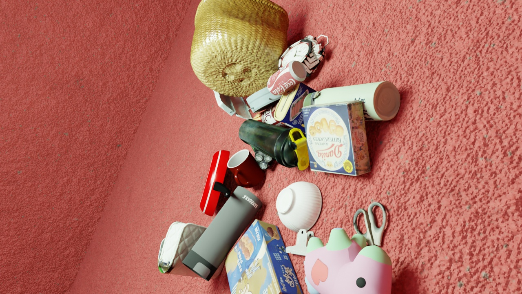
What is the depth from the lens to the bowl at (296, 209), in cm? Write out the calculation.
Edge pixels: (298, 181), (298, 231)
True span parallel to the image plane ≈ 11.3 cm
Apparent span = 231 − 181 = 50 px
Focal length ≈ 370 px
Depth = focal length × true span ÷ apparent span = 370 × 11.3 ÷ 50 = 83.6 cm
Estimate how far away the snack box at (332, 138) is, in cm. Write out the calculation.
Edge pixels: (337, 102), (346, 175)
True span parallel to the image plane ≈ 15.1 cm
Apparent span = √((346 − 337)² + (175 − 102)²) = 74 px
Depth = focal length × true span ÷ apparent span = 370 × 15.1 ÷ 74 = 75.5 cm
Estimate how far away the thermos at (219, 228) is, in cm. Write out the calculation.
Edge pixels: (252, 192), (194, 272)
True span parallel to the image plane ≈ 25.4 cm
Apparent span = √((252 − 194)² + (272 − 192)²) = 99 px
Depth = focal length × true span ÷ apparent span = 370 × 25.4 ÷ 99 = 94.9 cm
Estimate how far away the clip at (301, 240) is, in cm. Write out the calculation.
Edge pixels: (304, 229), (293, 254)
True span parallel to the image plane ≈ 5.9 cm
Apparent span = √((304 − 293)² + (254 − 229)²) = 27 px
Depth = focal length × true span ÷ apparent span = 370 × 5.9 ÷ 27 = 80.9 cm
